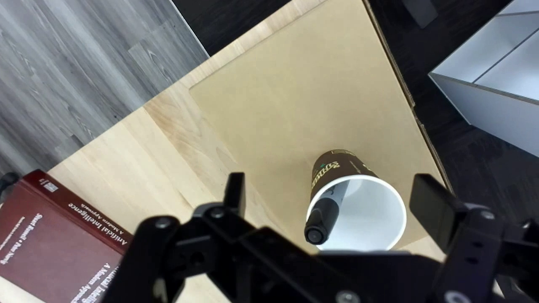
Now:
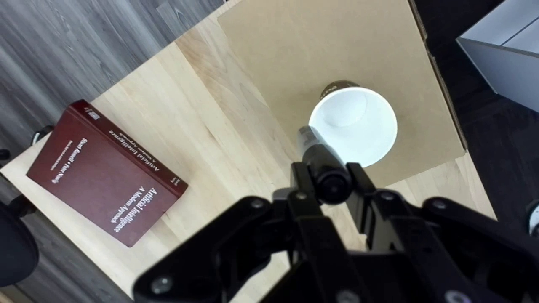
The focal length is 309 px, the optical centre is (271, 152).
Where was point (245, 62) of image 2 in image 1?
[221, 133]
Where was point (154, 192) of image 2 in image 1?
hidden
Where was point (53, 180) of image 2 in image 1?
[1, 261]
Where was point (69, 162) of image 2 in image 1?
[20, 240]
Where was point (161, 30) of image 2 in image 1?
[133, 72]
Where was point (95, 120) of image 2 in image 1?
[52, 193]
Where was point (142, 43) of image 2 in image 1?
[113, 84]
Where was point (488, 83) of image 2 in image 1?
[462, 115]
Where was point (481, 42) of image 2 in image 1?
[454, 78]
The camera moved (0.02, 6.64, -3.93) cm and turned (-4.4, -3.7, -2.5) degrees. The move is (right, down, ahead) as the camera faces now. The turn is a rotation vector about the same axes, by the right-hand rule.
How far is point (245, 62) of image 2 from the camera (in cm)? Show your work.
Match in image 1: (221, 133)
Lens distortion: small
With the camera's turn undone = (221, 133) rotated by (4.4, 3.7, 2.5) degrees = (242, 108)
Disparity in y = 108 − 62 = 46 px
Pixels from centre = 108 − 152 = -44 px
Depth = (focal length × move down − pixels from centre × move ahead) / disparity = (309 × 6.64 − (-44) × (-3.93)) / 46 = (2051.76 − 172.92) / 46 = 1878.84 / 46 = 40.8 cm
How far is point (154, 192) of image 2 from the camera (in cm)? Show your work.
Match in image 1: hidden, so can't triangulate
Estimated depth ≈ 57.0 cm
